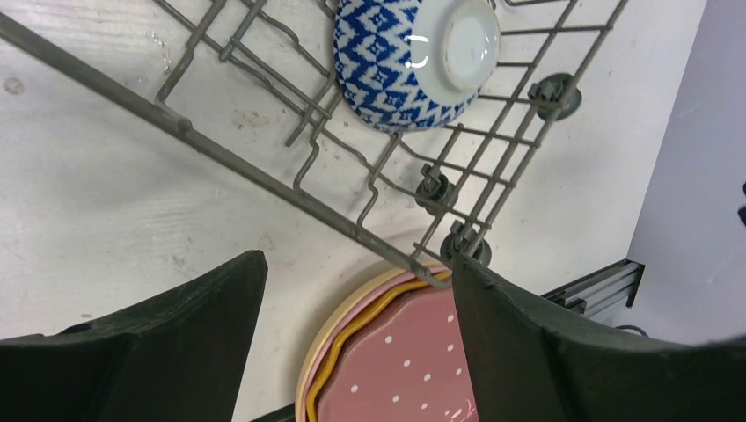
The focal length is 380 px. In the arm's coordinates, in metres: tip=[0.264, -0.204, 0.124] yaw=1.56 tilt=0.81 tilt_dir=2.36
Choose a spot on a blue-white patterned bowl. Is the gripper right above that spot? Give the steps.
Blue-white patterned bowl: at (415, 46)
Spot straight below the gripper: (256, 193)
Offset right in the picture ≈ 0.075 m
Offset up in the picture ≈ 0.084 m
Picture right, in the arm's axes = (cos(yaw), sin(yaw)) = (cos(1.56), sin(1.56)) = (0.011, 1.000)
Picture up, in the arm's axes = (-sin(yaw), cos(yaw)) = (-1.000, 0.011)
Move = offset right × picture right + offset up × picture up = 0.075 × (0.011, 1.000) + 0.084 × (-1.000, 0.011) = (-0.083, 0.076) m
Goal = tip + move = (0.264, -0.204) + (-0.083, 0.076) = (0.181, -0.128) m
Length of the move = √((-0.083)² + 0.076²) = 0.113 m
Lined up (within 0.02 m)? 0.113 ≥ 0.02, so no
